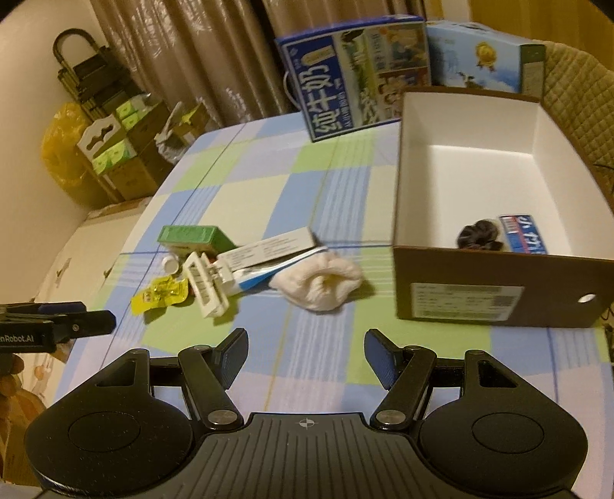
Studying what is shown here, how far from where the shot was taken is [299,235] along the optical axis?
1.172ft

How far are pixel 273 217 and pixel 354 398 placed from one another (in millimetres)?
295

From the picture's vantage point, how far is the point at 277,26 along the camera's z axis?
1.099 m

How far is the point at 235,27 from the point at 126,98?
95.4 cm

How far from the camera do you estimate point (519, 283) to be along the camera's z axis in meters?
0.188

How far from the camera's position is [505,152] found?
396 mm

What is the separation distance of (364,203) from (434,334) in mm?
220

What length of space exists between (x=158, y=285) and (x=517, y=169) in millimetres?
609

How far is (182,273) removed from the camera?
41.5 cm

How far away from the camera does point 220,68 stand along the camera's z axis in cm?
135.0

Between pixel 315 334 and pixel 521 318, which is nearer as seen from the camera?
pixel 521 318

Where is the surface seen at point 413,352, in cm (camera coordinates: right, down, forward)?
(3.7, 3.0, 9.2)

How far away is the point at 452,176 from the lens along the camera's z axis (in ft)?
1.294

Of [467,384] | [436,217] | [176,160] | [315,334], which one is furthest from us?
[176,160]

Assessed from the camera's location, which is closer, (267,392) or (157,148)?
(267,392)

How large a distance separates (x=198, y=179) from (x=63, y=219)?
1429 mm

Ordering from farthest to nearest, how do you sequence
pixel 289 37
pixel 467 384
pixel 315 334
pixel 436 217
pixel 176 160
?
pixel 176 160 > pixel 289 37 > pixel 436 217 > pixel 315 334 > pixel 467 384

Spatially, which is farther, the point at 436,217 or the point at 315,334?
the point at 436,217

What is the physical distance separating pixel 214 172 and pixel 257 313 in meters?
0.393

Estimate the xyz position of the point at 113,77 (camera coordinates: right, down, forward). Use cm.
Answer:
(-132.1, -128.8, 131.5)

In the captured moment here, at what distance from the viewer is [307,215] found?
0.428 metres

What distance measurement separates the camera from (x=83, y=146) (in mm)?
1074

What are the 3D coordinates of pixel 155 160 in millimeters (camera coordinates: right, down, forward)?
(-715, -500, 1171)
